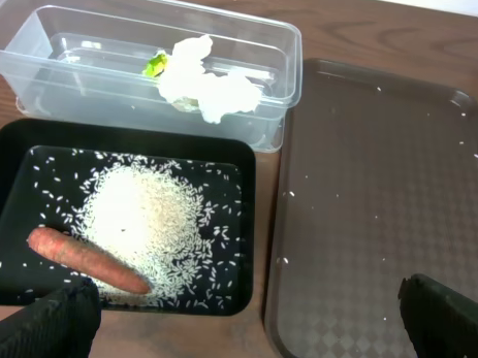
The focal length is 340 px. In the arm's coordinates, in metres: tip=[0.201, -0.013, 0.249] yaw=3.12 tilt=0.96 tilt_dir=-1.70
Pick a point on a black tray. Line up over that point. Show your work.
Black tray: at (5, 204)
Going straight down, the gripper lands at: (202, 335)
Error right in the image ≈ -0.216 m
Error up in the image ≈ 0.119 m
Image right, in the arm's axes = (cos(yaw), sin(yaw)) = (cos(3.12), sin(3.12)) = (-1.000, 0.022)
Image up, in the arm's axes = (-sin(yaw), cos(yaw)) = (-0.022, -1.000)
Move = error right × image right + error up × image up = -0.216 × (-1.000, 0.022) + 0.119 × (-0.022, -1.000) = (0.213, -0.124) m
Target = tip + move = (0.201, -0.013) + (0.213, -0.124) = (0.414, -0.137) m
Distance to move = √(0.213² + (-0.124)²) = 0.246 m
Already lined up (within 0.02 m)? 0.246 ≥ 0.02, so no
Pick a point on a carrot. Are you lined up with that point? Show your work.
Carrot: at (54, 246)
Going straight down, the gripper lands at: (202, 335)
Error right in the image ≈ -0.147 m
Error up in the image ≈ 0.072 m
Image right, in the arm's axes = (cos(yaw), sin(yaw)) = (cos(3.12), sin(3.12)) = (-1.000, 0.022)
Image up, in the arm's axes = (-sin(yaw), cos(yaw)) = (-0.022, -1.000)
Move = error right × image right + error up × image up = -0.147 × (-1.000, 0.022) + 0.072 × (-0.022, -1.000) = (0.145, -0.075) m
Target = tip + move = (0.201, -0.013) + (0.145, -0.075) = (0.346, -0.088) m
Distance to move = √(0.145² + (-0.075)²) = 0.163 m
Lined up (within 0.02 m)? 0.163 ≥ 0.02, so no
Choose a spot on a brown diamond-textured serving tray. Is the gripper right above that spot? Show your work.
Brown diamond-textured serving tray: at (393, 212)
Going straight down, the gripper lands at: (202, 335)
Error right in the image ≈ 0.223 m
Error up in the image ≈ 0.142 m
Image right, in the arm's axes = (cos(yaw), sin(yaw)) = (cos(3.12), sin(3.12)) = (-1.000, 0.022)
Image up, in the arm's axes = (-sin(yaw), cos(yaw)) = (-0.022, -1.000)
Move = error right × image right + error up × image up = 0.223 × (-1.000, 0.022) + 0.142 × (-0.022, -1.000) = (-0.226, -0.137) m
Target = tip + move = (0.201, -0.013) + (-0.226, -0.137) = (-0.025, -0.150) m
Distance to move = √((-0.226)² + (-0.137)²) = 0.264 m
Lined up (within 0.02 m)? 0.264 ≥ 0.02, so no
